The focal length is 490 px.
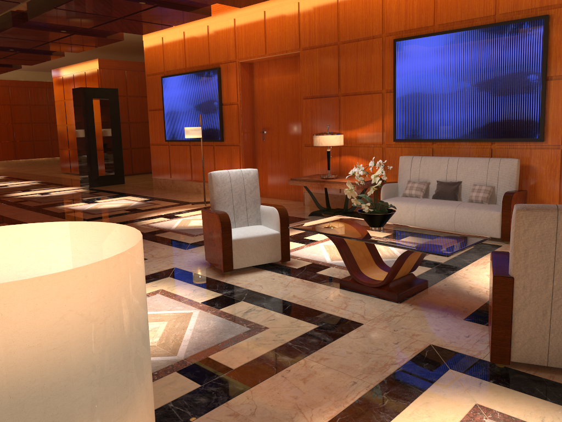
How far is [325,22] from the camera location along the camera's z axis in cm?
776

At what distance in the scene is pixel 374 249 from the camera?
4.49 meters

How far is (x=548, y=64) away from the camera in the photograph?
568 cm

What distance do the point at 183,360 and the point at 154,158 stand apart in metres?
9.09

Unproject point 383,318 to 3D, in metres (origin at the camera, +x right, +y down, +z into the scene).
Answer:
(0.74, 0.92, 3.53)

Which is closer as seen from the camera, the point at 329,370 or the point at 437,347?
the point at 329,370

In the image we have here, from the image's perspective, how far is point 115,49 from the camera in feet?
54.7

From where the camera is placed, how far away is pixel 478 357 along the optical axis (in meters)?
2.92

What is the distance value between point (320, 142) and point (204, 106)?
3.75m

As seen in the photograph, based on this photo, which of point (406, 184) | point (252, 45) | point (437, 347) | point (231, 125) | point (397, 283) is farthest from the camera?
point (231, 125)

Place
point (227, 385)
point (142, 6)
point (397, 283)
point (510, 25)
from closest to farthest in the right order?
point (227, 385)
point (397, 283)
point (510, 25)
point (142, 6)

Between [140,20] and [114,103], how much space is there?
15.4 feet

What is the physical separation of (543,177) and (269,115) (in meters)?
5.02

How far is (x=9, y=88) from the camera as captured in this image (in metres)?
21.3

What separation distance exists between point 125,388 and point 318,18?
25.9ft

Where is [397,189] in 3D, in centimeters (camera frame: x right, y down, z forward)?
(164, -2, 687)

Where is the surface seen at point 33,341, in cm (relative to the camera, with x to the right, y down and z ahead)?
(-25, 15, 49)

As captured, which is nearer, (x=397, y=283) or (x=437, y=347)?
(x=437, y=347)

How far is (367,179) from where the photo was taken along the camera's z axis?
7.05 meters

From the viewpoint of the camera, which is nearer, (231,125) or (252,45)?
(252,45)

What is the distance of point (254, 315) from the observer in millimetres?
3666

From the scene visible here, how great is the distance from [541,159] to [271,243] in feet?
11.5

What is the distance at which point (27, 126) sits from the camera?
21934mm
